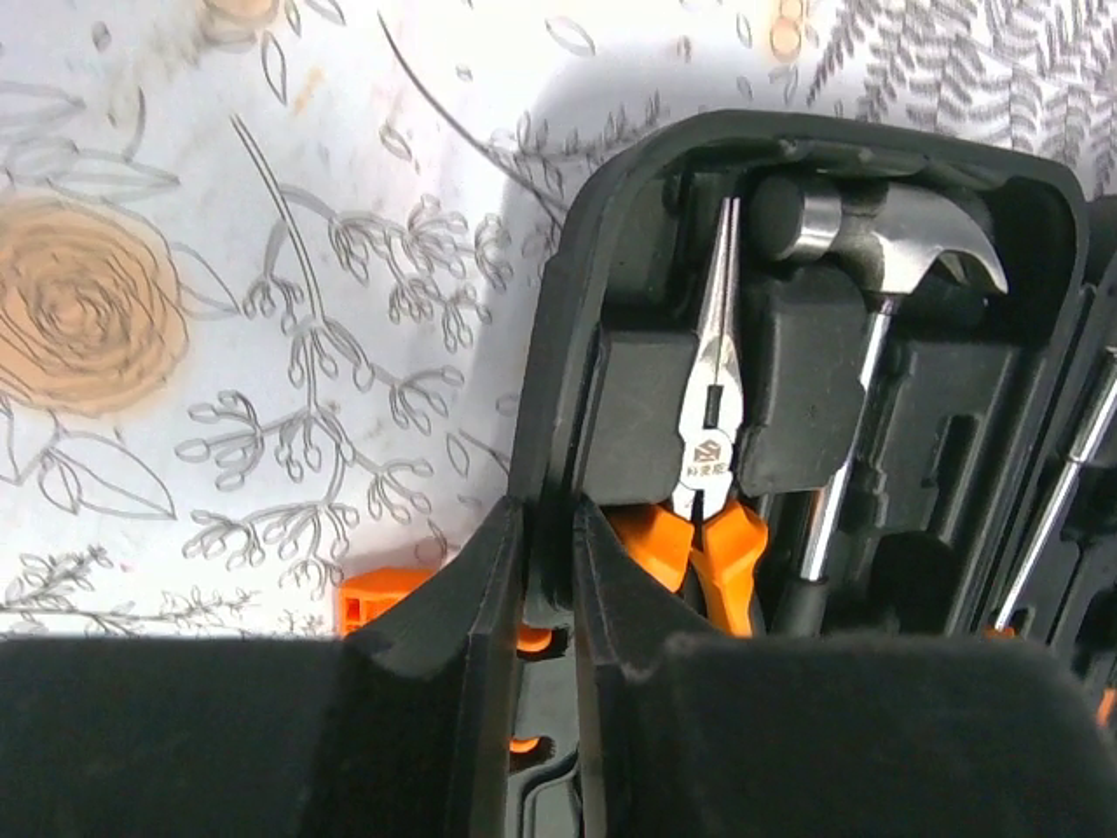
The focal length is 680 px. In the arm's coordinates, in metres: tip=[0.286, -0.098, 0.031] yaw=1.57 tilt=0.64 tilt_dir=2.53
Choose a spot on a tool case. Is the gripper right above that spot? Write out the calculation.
Tool case: at (971, 461)
Spot straight below the gripper: (545, 513)
Error right in the image ~ 0.134 m
Error up in the image ~ -0.008 m (measured parallel to the ground, though from here the point appears above the landing spot)
Image right, in the arm's axes = (cos(yaw), sin(yaw)) = (cos(1.57), sin(1.57)) = (0.001, 1.000)
Image up, in the arm's axes = (-sin(yaw), cos(yaw)) = (-1.000, 0.001)
Move = error right * image right + error up * image up = 0.134 * (0.001, 1.000) + (-0.008) * (-1.000, 0.001) = (0.008, 0.134) m
Goal = tip + move = (0.286, -0.098) + (0.008, 0.134) = (0.294, 0.036) m
Length of the move = sqrt(0.008**2 + 0.134**2) = 0.134 m
Lined up (within 0.02 m)? 0.134 >= 0.02, so no
